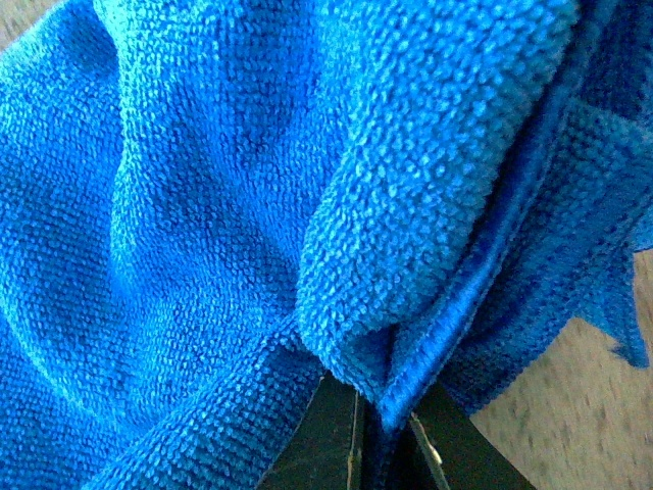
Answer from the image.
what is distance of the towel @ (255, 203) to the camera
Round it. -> 9 centimetres
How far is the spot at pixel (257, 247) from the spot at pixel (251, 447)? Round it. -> 4 centimetres
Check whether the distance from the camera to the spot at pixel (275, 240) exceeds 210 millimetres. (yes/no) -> no
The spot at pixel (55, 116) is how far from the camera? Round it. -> 10 centimetres
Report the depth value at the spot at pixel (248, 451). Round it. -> 8 centimetres
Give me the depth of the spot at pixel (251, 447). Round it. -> 8 centimetres
